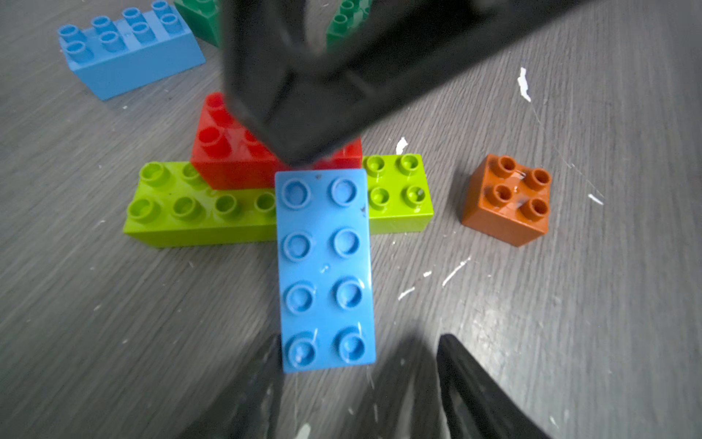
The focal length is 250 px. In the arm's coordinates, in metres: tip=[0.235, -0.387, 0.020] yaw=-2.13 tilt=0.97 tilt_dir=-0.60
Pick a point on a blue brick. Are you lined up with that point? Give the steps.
Blue brick: pixel (325, 269)
Where the gripper would land if lowered vertically: (357, 349)
Error right in the picture ≈ -0.013 m
Error up in the picture ≈ 0.021 m
Picture right, in the arm's axes = (cos(yaw), sin(yaw)) = (cos(-2.13), sin(-2.13)) = (-0.531, -0.848)
Picture up, in the arm's axes = (-sin(yaw), cos(yaw)) = (0.848, -0.531)
Move = error right × picture right + error up × picture up = -0.013 × (-0.531, -0.848) + 0.021 × (0.848, -0.531) = (0.025, 0.000) m
Target = tip + move = (0.235, -0.387) + (0.025, 0.000) = (0.260, -0.387) m
Distance to move = √(0.025² + 0.000²) = 0.025 m
Lined up (within 0.02 m)? 0.025 ≥ 0.02, so no
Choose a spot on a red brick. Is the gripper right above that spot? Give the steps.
Red brick: pixel (227, 152)
Where the gripper would land if lowered vertically: (357, 349)
Error right in the picture ≈ -0.050 m
Error up in the picture ≈ 0.059 m
Picture right, in the arm's axes = (cos(yaw), sin(yaw)) = (cos(-2.13), sin(-2.13)) = (-0.531, -0.848)
Picture up, in the arm's axes = (-sin(yaw), cos(yaw)) = (0.848, -0.531)
Move = error right × picture right + error up × picture up = -0.050 × (-0.531, -0.848) + 0.059 × (0.848, -0.531) = (0.077, 0.011) m
Target = tip + move = (0.235, -0.387) + (0.077, 0.011) = (0.312, -0.376) m
Distance to move = √(0.077² + 0.011²) = 0.078 m
Lined up (within 0.02 m)? 0.078 ≥ 0.02, so no
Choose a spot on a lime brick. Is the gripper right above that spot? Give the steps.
Lime brick: pixel (197, 213)
Where the gripper would land if lowered vertically: (357, 349)
Error right in the picture ≈ -0.065 m
Error up in the picture ≈ 0.044 m
Picture right, in the arm's axes = (cos(yaw), sin(yaw)) = (cos(-2.13), sin(-2.13)) = (-0.531, -0.848)
Picture up, in the arm's axes = (-sin(yaw), cos(yaw)) = (0.848, -0.531)
Move = error right × picture right + error up × picture up = -0.065 × (-0.531, -0.848) + 0.044 × (0.848, -0.531) = (0.072, 0.032) m
Target = tip + move = (0.235, -0.387) + (0.072, 0.032) = (0.307, -0.355) m
Distance to move = √(0.072² + 0.032²) = 0.079 m
Lined up (within 0.02 m)? 0.079 ≥ 0.02, so no
